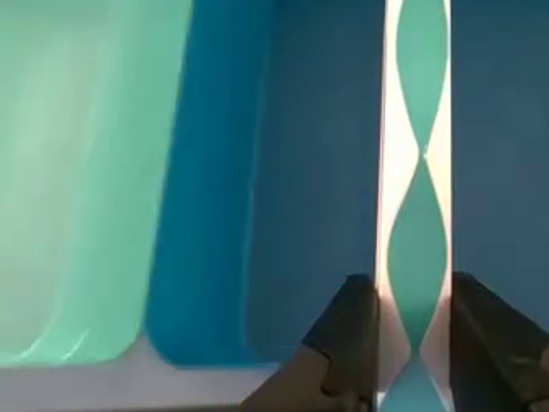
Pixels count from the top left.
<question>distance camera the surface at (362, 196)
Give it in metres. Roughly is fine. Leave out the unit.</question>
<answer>0.25</answer>
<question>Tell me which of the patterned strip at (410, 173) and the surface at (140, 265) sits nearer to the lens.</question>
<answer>patterned strip at (410, 173)</answer>
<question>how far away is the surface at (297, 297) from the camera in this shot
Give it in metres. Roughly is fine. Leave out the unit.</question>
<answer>0.24</answer>
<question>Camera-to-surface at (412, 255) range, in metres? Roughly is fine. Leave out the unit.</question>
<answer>0.09</answer>
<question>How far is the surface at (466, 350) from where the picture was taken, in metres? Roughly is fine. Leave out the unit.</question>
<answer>0.08</answer>
